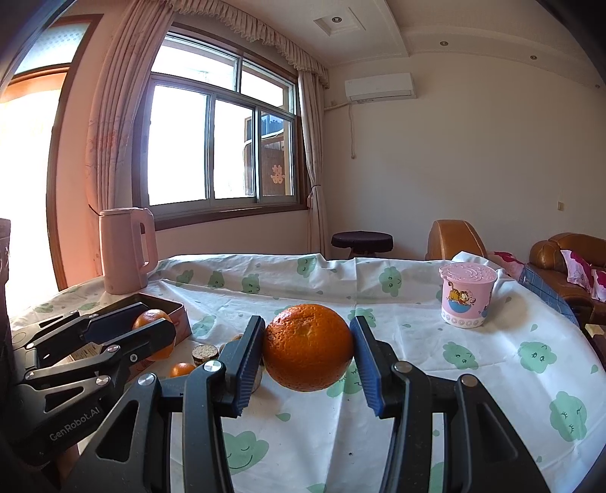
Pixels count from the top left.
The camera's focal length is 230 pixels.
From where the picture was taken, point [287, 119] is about 2.16m away.
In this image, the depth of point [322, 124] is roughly 2.47m.
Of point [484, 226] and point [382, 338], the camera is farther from point [484, 226].
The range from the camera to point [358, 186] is 2.47m.
